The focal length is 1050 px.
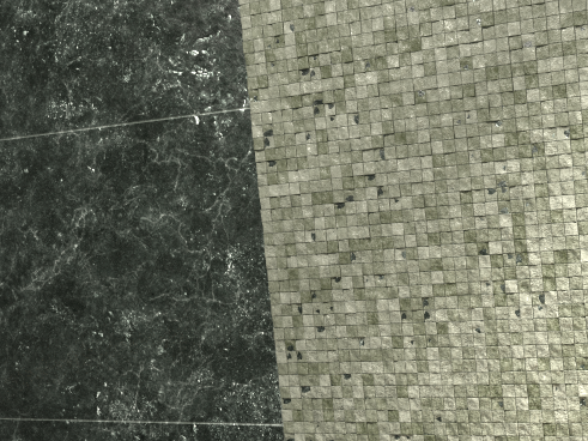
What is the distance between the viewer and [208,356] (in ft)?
6.20

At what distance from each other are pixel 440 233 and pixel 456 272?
0.07 metres

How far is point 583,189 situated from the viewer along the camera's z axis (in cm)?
152

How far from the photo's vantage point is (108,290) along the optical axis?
78.6 inches

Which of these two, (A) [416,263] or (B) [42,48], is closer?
(A) [416,263]

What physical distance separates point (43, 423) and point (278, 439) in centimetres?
54

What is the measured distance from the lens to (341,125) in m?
1.72

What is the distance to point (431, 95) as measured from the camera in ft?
5.37

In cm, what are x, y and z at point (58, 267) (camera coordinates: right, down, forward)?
(-45, 9, 206)

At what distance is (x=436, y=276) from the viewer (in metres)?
1.65

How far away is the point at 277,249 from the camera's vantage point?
5.90ft

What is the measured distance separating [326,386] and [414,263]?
0.90 feet

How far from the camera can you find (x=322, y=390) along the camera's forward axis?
1.77 meters

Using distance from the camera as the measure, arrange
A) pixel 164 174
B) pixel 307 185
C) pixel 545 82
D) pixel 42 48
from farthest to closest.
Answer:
pixel 42 48, pixel 164 174, pixel 307 185, pixel 545 82

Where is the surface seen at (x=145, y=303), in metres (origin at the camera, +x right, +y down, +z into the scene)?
(-0.27, 0.15, 1.95)

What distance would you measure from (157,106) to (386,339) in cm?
59

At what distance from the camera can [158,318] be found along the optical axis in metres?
1.94

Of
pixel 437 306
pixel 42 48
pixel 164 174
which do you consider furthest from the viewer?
pixel 42 48

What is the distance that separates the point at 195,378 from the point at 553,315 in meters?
0.69

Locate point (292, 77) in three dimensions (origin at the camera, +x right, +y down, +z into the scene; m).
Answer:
(0.00, -0.24, 1.76)

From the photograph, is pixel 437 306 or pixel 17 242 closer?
pixel 437 306

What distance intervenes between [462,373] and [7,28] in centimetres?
110

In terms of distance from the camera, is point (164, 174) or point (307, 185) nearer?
point (307, 185)
